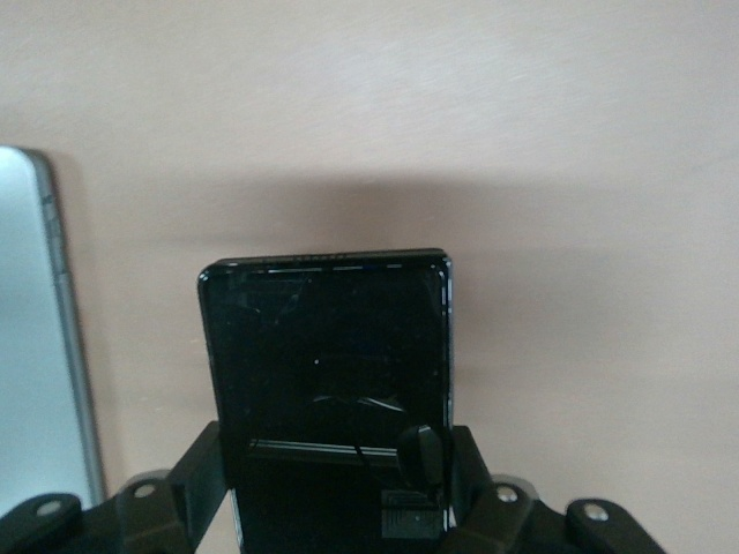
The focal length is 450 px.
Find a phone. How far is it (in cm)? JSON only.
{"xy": [329, 346], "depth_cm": 12.6}
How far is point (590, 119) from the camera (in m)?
0.17
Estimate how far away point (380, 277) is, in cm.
12.2
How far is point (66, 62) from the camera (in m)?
0.18
